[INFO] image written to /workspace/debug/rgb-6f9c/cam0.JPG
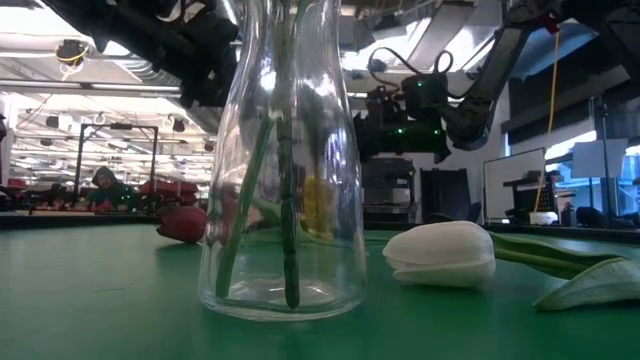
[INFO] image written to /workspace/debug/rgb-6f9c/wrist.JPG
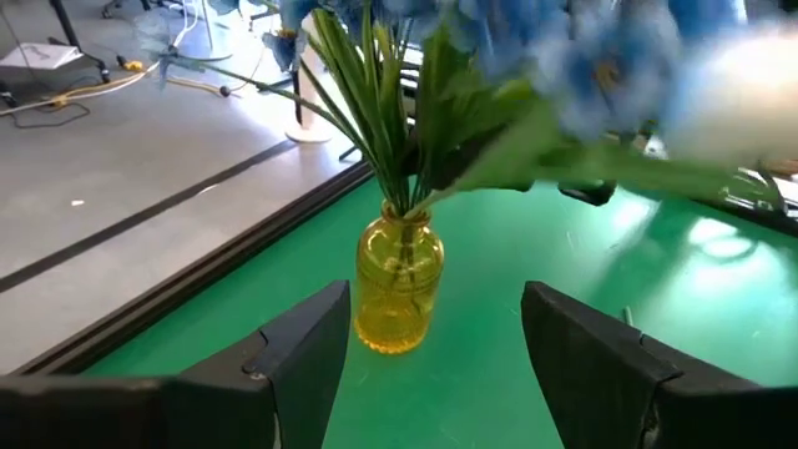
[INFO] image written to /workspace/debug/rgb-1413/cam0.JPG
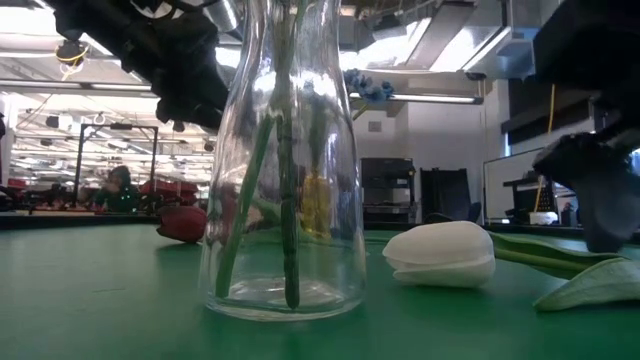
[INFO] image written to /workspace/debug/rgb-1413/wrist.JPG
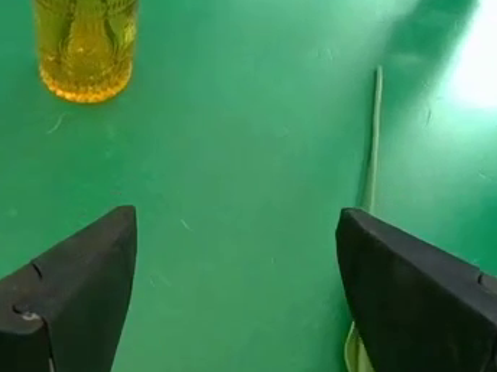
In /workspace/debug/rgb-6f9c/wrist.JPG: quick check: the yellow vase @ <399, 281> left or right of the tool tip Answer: left
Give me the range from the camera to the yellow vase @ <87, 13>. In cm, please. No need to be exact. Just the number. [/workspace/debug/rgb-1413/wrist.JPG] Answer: 26
